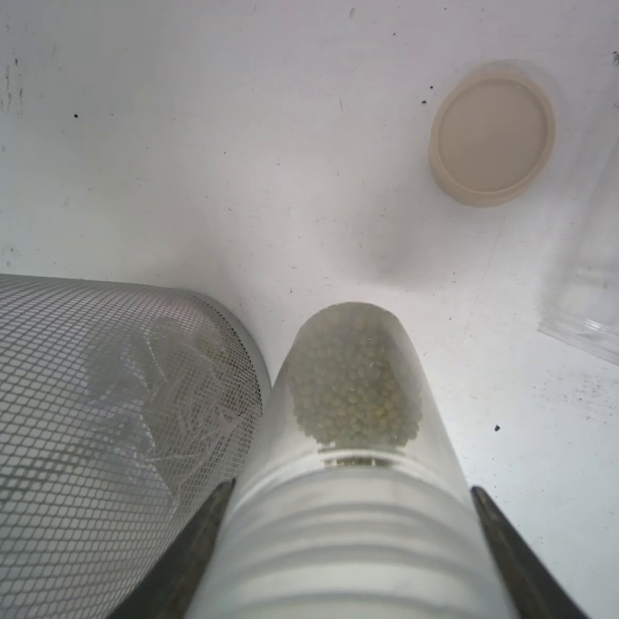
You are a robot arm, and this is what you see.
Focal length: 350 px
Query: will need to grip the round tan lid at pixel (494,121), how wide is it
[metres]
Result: around 0.080 metres
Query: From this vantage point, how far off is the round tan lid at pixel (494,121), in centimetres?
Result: around 24.3 centimetres
